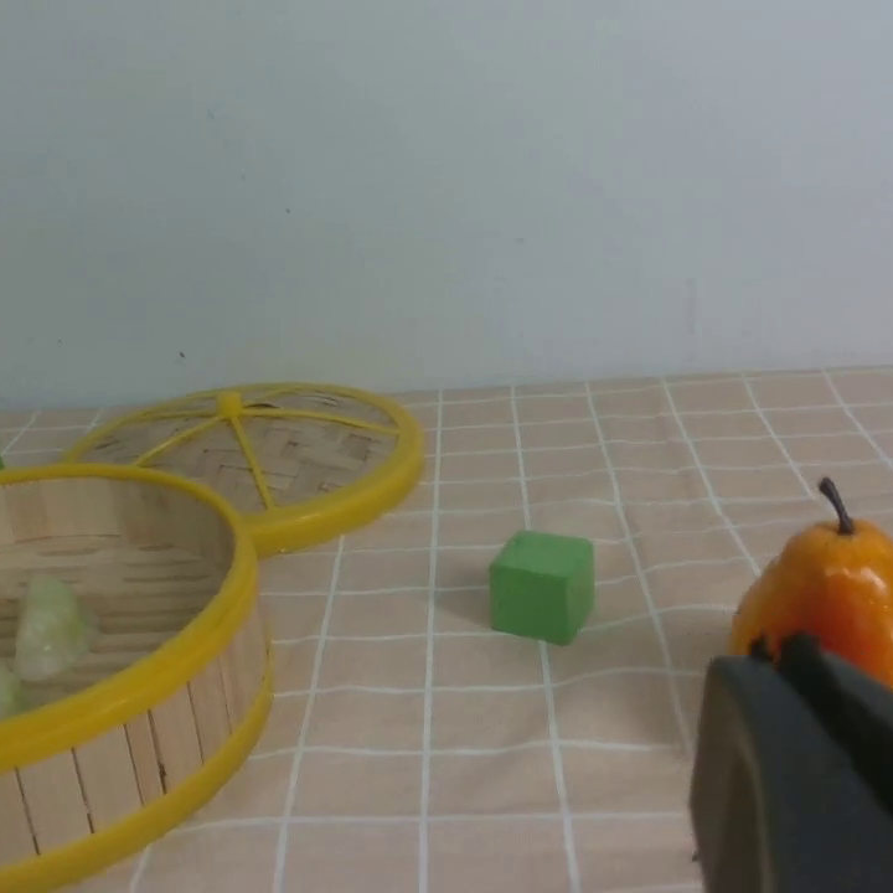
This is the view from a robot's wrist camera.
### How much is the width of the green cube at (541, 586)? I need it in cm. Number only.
4.8

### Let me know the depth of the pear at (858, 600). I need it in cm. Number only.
35.8

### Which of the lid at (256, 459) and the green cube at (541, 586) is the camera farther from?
lid

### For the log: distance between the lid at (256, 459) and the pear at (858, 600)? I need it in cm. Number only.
34.3

